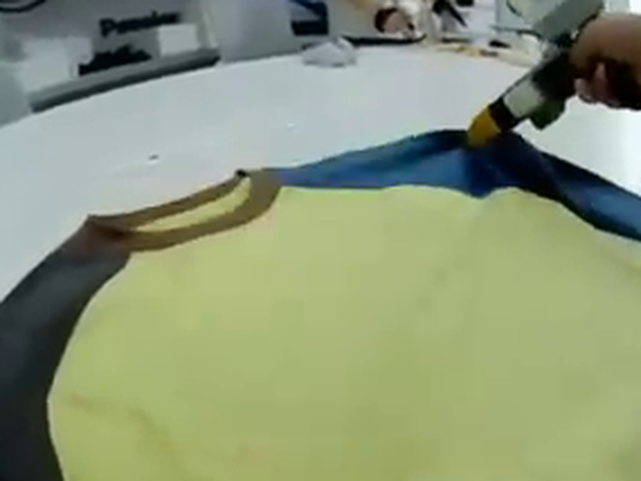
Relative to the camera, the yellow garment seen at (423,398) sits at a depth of 0.157 meters.
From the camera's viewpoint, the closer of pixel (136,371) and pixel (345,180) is pixel (136,371).
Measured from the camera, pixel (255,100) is 0.649 meters away.
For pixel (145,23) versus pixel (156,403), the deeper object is pixel (145,23).
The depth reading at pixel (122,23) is 2.412 meters.
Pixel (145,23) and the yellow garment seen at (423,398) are 2.915 meters apart.
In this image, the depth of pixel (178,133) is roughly 0.499 meters.
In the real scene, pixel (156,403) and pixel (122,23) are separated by 2.825 meters, point to point.
